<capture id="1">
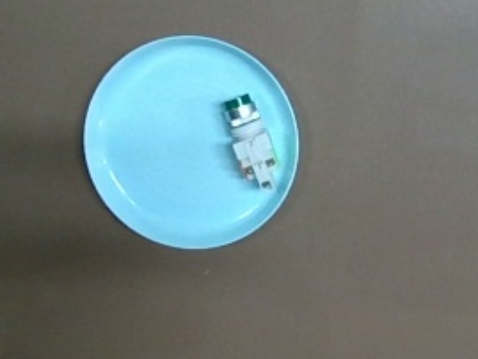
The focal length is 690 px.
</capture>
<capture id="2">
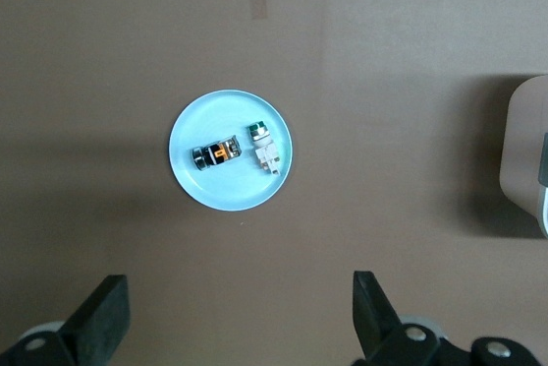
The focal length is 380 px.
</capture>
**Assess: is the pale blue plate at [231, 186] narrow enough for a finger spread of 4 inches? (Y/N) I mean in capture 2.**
N

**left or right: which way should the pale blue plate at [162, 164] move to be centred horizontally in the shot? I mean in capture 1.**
right

